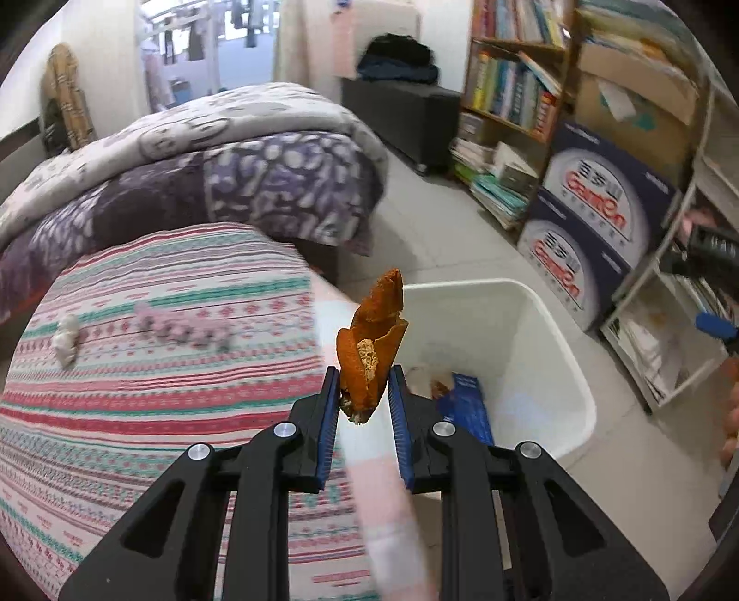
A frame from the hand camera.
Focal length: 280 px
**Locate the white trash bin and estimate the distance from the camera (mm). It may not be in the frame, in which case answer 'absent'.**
561,342, 270 mm

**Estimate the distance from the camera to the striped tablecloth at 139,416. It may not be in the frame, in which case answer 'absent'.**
Somewhere near 193 mm.

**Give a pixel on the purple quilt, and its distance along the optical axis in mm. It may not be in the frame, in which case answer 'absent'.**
231,176, 400 mm

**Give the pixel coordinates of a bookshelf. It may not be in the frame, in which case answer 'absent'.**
508,93

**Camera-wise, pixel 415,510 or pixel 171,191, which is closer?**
Going with pixel 415,510.

